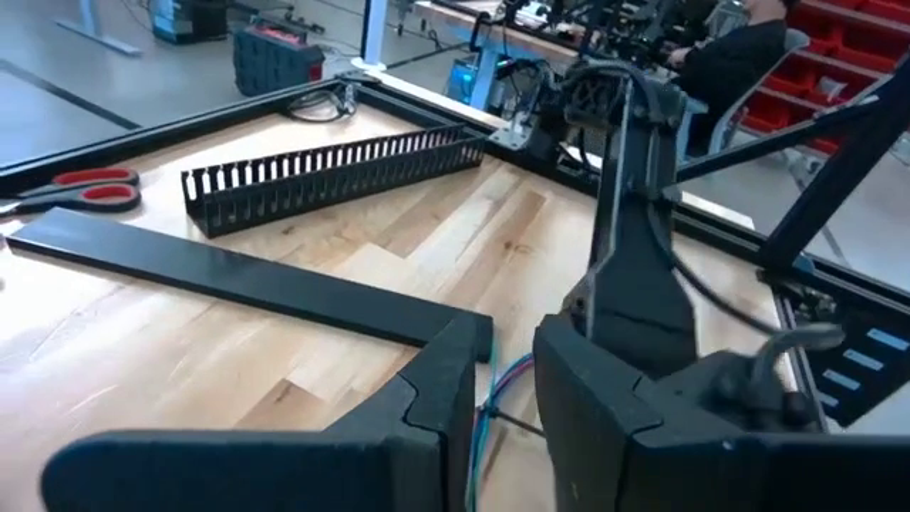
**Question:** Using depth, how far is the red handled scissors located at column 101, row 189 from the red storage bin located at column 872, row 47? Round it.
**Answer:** Roughly 204 in in a straight line.

